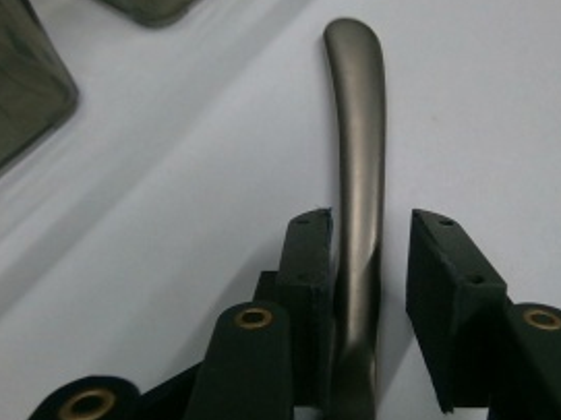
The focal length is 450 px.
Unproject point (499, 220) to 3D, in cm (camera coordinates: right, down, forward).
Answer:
(6.1, 0.3, 11.9)

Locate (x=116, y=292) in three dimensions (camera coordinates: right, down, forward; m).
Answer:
(-0.039, 0.020, 0.114)

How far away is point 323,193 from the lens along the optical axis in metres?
0.125

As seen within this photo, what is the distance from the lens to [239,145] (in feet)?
0.437

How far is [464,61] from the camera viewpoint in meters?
0.147

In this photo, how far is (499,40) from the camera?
5.95 inches

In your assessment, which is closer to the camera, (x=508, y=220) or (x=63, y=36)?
(x=508, y=220)

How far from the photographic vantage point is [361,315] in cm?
9.2

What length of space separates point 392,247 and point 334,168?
1.42 inches

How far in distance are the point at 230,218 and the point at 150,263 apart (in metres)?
0.023

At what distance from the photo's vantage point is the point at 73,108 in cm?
14.0

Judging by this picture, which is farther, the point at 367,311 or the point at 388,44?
the point at 388,44

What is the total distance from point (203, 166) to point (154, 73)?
39 millimetres

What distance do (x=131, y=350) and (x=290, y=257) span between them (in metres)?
0.051

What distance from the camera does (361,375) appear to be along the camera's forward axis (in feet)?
0.293

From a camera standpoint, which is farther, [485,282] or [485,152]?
[485,152]

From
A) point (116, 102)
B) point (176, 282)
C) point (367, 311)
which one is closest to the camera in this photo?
point (367, 311)

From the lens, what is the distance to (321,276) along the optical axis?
0.076 metres

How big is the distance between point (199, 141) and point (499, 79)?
0.326 ft

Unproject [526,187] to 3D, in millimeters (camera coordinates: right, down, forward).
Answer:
(72, -7, 123)

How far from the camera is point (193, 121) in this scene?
5.44 inches

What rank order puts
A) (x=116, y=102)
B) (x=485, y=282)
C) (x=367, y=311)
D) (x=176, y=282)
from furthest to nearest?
1. (x=116, y=102)
2. (x=176, y=282)
3. (x=367, y=311)
4. (x=485, y=282)

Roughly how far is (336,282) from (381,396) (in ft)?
0.086
